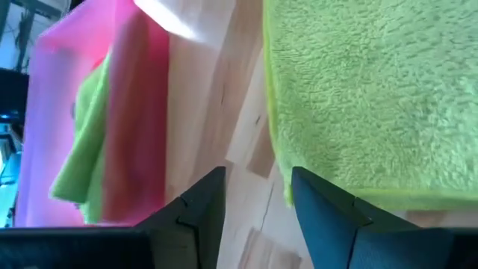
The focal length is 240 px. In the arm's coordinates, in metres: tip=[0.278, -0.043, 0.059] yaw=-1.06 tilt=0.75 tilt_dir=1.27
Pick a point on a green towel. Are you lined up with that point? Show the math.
Green towel: pixel (372, 59)
Where the gripper would land, going straight down: (307, 178)
Error right in the picture ≈ 0.045 m
Error up in the picture ≈ 0.072 m
Picture right, in the arm's axes = (cos(yaw), sin(yaw)) = (cos(-1.06), sin(-1.06)) = (0.489, -0.872)
Picture up, in the arm's axes = (-sin(yaw), cos(yaw)) = (0.872, 0.489)
Move = error right × picture right + error up × picture up = 0.045 × (0.489, -0.872) + 0.072 × (0.872, 0.489) = (0.085, -0.004) m
Target = tip + move = (0.278, -0.043) + (0.085, -0.004) = (0.363, -0.047) m
Length of the move = √(0.085² + (-0.004)²) = 0.085 m
Lined up (within 0.02 m)? 0.085 ≥ 0.02, so no
